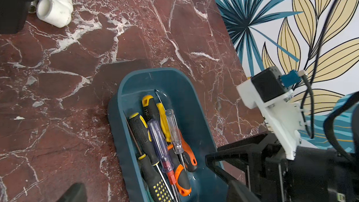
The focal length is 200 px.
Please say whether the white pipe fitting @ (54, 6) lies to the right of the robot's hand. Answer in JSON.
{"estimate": false}

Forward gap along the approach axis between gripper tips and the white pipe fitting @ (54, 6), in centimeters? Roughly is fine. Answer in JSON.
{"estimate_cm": 23}

